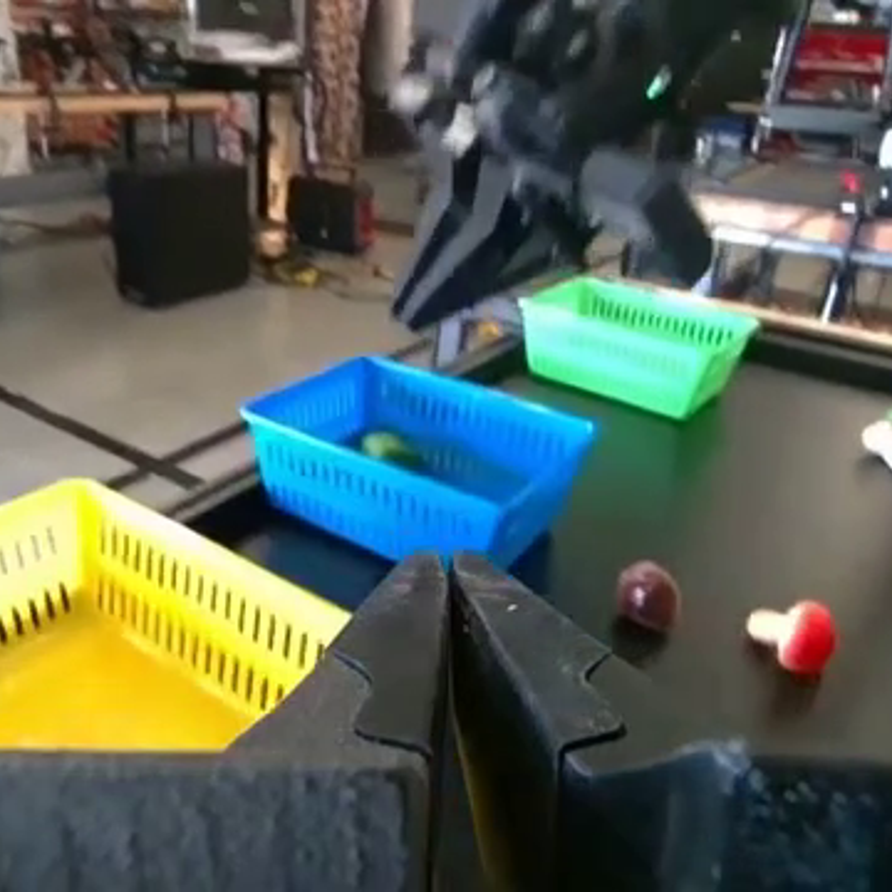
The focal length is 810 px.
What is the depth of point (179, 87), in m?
3.810
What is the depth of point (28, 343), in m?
3.107
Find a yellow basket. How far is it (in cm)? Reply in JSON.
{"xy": [63, 628], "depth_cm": 32.5}
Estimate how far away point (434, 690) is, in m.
0.067
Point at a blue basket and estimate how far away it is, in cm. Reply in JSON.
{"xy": [499, 447], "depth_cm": 44.6}
